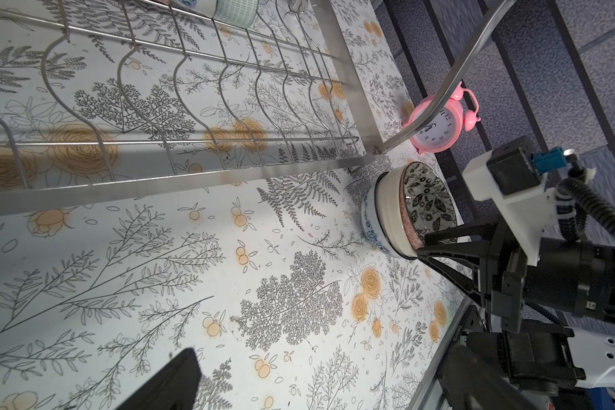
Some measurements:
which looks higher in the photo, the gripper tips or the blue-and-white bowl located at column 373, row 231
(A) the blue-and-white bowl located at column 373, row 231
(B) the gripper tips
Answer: (A) the blue-and-white bowl located at column 373, row 231
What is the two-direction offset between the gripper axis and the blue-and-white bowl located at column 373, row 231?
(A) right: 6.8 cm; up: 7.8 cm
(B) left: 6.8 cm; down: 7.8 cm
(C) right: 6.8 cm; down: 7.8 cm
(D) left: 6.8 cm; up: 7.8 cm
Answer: (C) right: 6.8 cm; down: 7.8 cm
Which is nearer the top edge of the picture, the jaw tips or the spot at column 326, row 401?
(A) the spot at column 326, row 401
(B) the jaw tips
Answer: (B) the jaw tips
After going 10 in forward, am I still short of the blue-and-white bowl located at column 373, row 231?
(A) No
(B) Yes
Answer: (A) No
